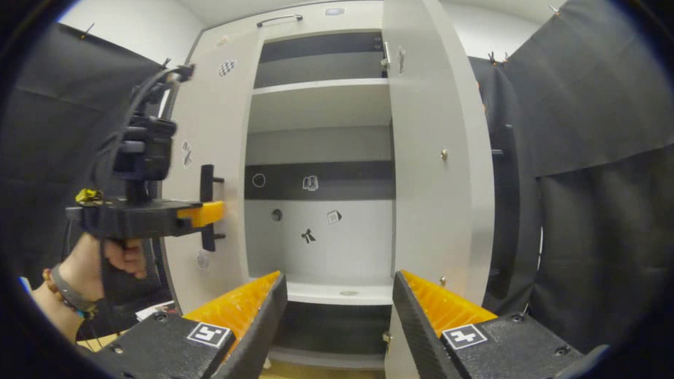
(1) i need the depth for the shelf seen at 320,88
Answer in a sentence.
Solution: Relative to the camera, the shelf seen at 320,88 sits at a depth of 43.9 cm.
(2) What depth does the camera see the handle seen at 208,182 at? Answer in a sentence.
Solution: From the lens, the handle seen at 208,182 is about 30.7 cm away.
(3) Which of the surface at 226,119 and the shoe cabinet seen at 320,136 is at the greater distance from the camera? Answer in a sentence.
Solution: Between the surface at 226,119 and the shoe cabinet seen at 320,136, the object deeper in the scene is the shoe cabinet seen at 320,136.
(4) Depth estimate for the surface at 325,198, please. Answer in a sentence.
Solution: Along the camera's viewing axis, the surface at 325,198 is 72.0 cm out.
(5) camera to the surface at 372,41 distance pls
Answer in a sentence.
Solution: Along the camera's viewing axis, the surface at 372,41 is 46.0 cm out.
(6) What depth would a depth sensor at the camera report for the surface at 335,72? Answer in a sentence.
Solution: Relative to the camera, the surface at 335,72 sits at a depth of 62.1 cm.
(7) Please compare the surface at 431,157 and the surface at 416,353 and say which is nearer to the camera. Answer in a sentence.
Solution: For the surface at 431,157 versus the surface at 416,353, closer to the camera is the surface at 416,353.
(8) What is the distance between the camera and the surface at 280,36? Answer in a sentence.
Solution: The surface at 280,36 appears at a camera distance of 44.0 cm.
